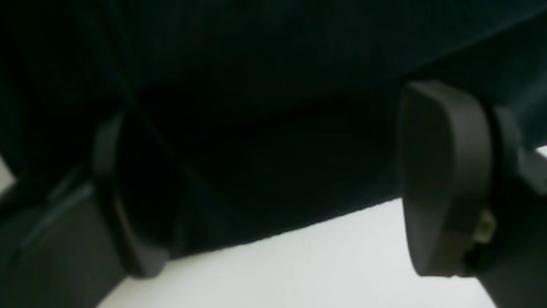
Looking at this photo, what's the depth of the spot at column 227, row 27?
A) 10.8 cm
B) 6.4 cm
A)
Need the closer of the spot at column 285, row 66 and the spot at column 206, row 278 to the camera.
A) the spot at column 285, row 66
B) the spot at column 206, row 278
A)
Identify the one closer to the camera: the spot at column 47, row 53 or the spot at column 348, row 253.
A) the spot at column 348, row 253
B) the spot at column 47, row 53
B)
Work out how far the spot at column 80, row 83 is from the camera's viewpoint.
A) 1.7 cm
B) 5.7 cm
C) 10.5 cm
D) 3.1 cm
C)
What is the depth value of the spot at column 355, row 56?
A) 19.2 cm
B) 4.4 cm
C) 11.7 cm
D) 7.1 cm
C)
